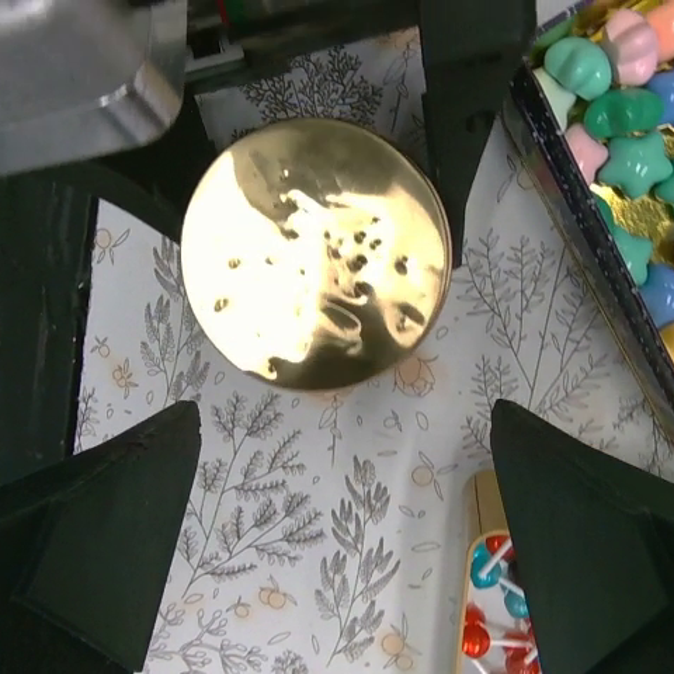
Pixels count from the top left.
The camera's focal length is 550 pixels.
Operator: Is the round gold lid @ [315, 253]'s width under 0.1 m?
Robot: yep
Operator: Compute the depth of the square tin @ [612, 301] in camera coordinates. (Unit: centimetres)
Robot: approximately 18.6 cm
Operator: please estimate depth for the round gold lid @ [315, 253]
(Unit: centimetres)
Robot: approximately 16.4 cm
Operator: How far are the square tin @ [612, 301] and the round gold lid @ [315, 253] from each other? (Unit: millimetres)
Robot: approximately 102 mm
